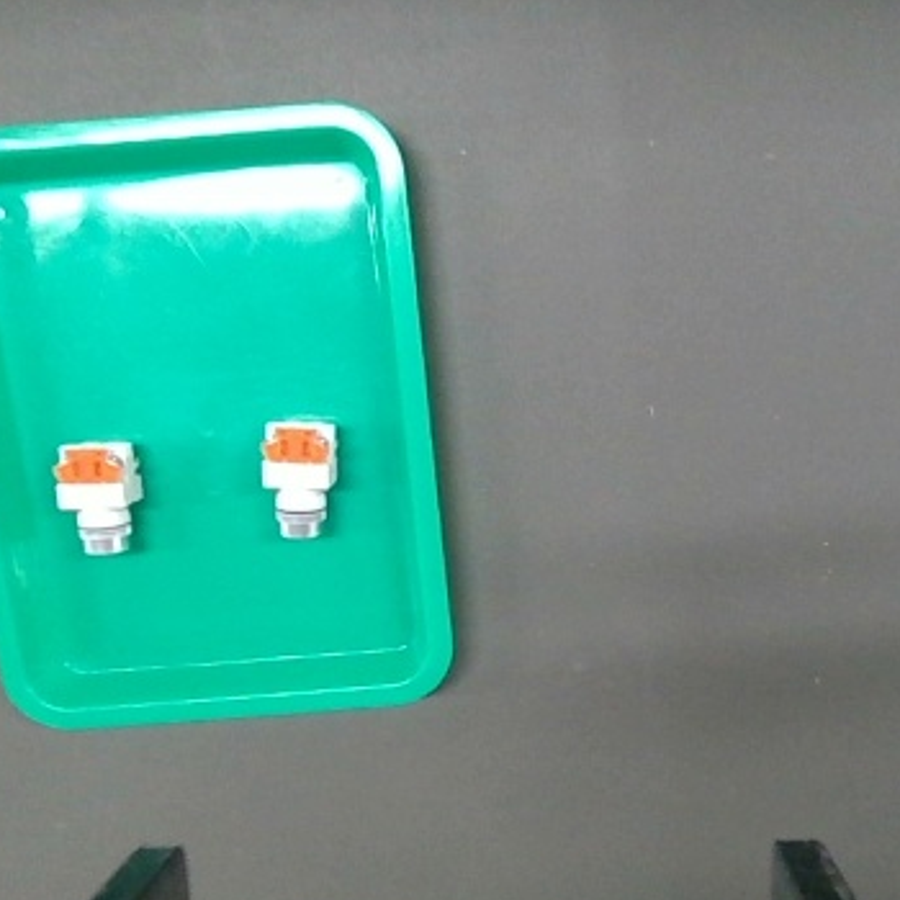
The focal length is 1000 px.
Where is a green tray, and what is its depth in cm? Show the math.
Position in the image: (165, 284)
Opposite edges: (145, 118), (206, 719)
Size in the image = √((206 - 145)² + (719 - 118)²) = 604 px
Real size ≈ 33.3 cm
Distance from the camera = focal length · real size / size in the image = 1000 · 33.3 / 604 = 55.1 cm
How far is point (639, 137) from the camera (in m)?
0.541
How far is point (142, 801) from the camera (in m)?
0.626
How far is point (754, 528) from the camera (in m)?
0.593
